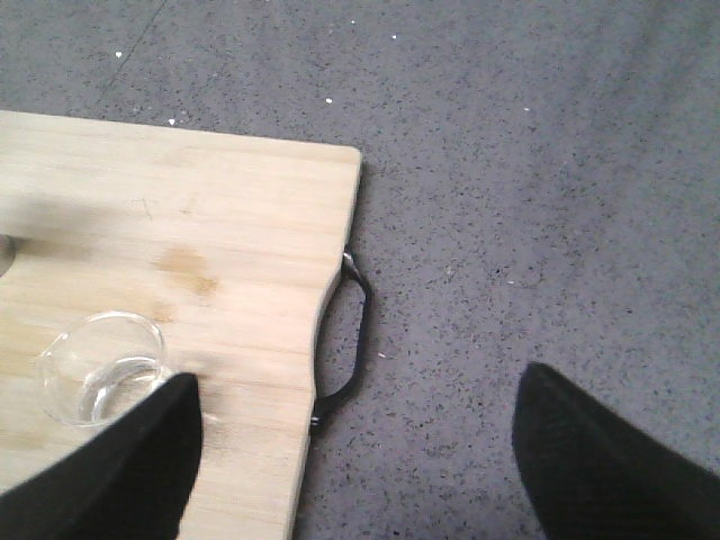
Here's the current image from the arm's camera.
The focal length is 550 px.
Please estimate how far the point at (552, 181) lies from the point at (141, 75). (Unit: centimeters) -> 33.2 centimeters
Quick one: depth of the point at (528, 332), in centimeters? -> 31.5 centimeters
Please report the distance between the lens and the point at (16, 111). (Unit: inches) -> 15.5 inches
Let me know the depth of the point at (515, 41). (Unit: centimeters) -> 48.2 centimeters
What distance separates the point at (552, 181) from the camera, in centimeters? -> 38.5 centimeters
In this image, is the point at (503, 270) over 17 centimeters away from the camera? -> yes
